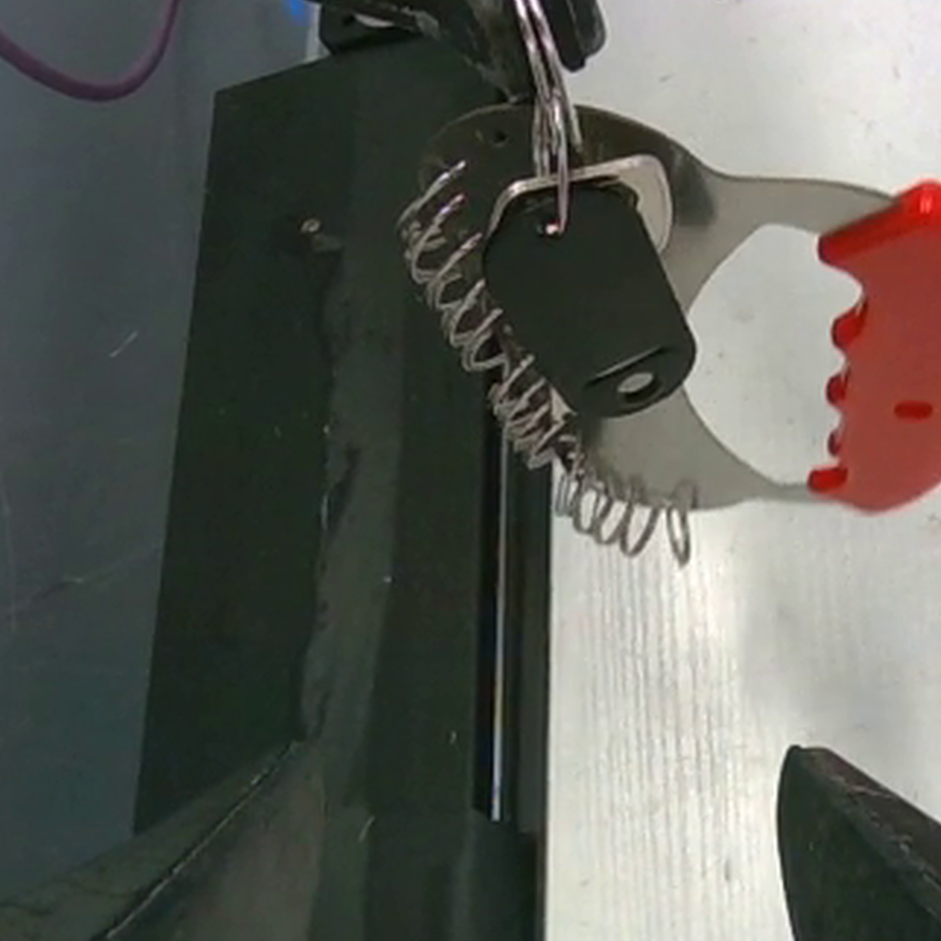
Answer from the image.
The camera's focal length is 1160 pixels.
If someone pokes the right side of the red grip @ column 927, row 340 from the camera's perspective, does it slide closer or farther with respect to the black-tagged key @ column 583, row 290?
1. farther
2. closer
2

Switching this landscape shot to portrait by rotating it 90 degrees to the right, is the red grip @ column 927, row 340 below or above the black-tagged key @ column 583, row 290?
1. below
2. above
1

